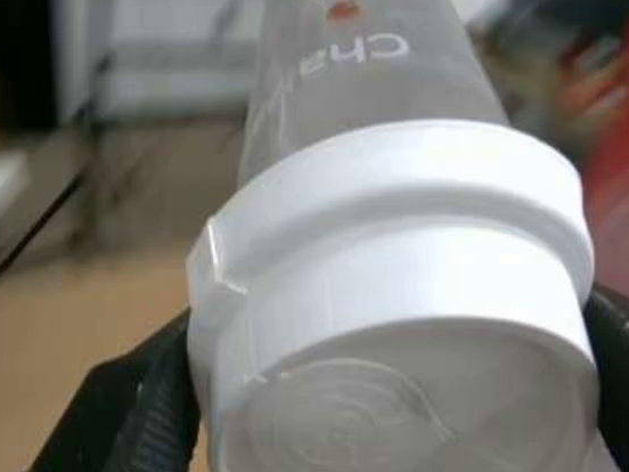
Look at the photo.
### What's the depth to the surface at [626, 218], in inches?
12.4

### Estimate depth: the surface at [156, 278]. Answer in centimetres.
49.9

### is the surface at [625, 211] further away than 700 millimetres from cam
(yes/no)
No.

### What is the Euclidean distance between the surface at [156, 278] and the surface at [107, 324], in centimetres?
5.8

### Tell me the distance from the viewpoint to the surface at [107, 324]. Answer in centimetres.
45.5

